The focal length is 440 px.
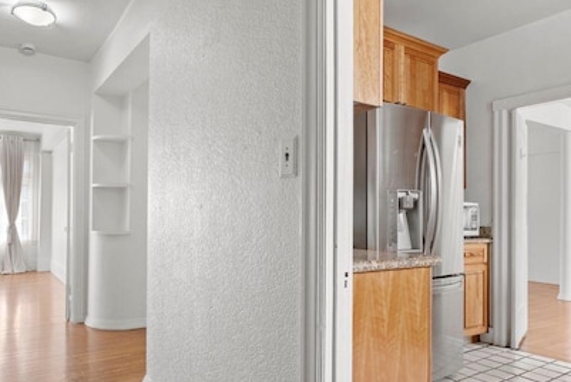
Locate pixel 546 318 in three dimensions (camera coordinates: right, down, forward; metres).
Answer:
(2.73, 1.37, 5.01)

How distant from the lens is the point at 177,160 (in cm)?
228

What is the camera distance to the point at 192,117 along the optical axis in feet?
7.08

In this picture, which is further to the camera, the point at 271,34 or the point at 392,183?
the point at 392,183

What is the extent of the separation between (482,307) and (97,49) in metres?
4.06

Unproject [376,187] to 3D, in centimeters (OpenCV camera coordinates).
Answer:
(56, -2, 286)

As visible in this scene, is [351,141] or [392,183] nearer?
[351,141]

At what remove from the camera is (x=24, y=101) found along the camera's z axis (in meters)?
3.80

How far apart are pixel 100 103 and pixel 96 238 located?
130 centimetres

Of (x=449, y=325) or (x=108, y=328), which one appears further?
(x=108, y=328)

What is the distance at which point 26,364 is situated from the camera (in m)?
2.85

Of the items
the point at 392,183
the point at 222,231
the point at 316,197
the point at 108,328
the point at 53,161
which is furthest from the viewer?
the point at 53,161

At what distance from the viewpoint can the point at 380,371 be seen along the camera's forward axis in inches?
67.7

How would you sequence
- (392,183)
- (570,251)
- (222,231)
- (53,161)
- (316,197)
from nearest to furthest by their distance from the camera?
(316,197) < (222,231) < (392,183) < (570,251) < (53,161)

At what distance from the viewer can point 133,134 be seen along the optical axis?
159 inches

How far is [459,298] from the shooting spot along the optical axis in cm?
311

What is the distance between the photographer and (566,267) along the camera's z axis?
603 cm

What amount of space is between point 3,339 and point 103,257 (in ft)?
3.47

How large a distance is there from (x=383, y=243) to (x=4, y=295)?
4864 mm

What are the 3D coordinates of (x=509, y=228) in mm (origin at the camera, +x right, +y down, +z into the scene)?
(1872, 331, 4005)

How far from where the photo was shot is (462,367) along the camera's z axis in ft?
10.4

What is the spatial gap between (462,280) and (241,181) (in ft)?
6.94

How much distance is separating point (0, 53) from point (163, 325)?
3030 mm
